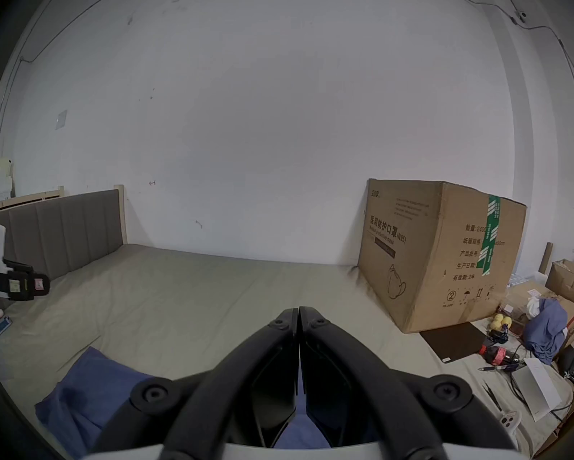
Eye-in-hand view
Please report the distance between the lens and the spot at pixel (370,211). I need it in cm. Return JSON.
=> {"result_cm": 99.1}
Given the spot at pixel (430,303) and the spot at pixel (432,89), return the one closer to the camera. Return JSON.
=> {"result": "spot at pixel (430,303)"}
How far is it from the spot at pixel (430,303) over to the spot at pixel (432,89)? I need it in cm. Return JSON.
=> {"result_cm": 125.8}
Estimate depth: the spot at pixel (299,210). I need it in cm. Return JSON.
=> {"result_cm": 107.5}
